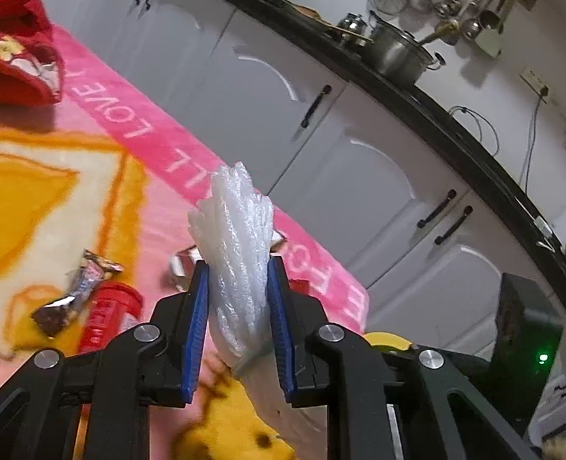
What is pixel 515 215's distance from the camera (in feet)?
2.083

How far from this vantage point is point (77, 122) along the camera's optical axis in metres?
0.299

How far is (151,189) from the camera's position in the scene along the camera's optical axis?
307mm

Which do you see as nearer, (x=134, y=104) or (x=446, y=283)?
(x=134, y=104)

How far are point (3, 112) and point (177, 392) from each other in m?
0.352

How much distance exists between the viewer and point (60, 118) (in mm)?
286

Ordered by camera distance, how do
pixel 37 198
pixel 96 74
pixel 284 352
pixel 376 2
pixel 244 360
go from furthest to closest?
pixel 376 2
pixel 96 74
pixel 37 198
pixel 244 360
pixel 284 352

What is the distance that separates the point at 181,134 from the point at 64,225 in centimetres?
22.7

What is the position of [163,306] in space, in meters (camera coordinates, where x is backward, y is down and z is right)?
(-0.093, 0.024, -0.035)

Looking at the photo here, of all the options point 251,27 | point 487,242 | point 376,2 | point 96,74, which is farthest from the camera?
point 376,2

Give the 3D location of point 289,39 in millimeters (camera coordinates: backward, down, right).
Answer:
(-739, -479, 29)

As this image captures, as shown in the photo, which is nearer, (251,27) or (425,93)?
(251,27)

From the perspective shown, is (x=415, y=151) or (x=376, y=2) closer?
(x=415, y=151)

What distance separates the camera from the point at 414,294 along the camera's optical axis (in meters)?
0.838

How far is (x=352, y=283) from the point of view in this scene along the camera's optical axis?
402 mm

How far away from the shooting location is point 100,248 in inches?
9.04

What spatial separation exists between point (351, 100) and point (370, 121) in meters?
0.068

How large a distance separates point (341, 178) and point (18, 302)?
2.497 ft

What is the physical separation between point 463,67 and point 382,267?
838 mm

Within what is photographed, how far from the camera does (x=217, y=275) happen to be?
0.120m

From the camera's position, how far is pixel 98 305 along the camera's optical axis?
0.181 meters

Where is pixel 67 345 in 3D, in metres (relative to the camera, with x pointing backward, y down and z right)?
(-0.167, 0.079, -0.133)

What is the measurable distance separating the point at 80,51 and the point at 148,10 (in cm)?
69.4
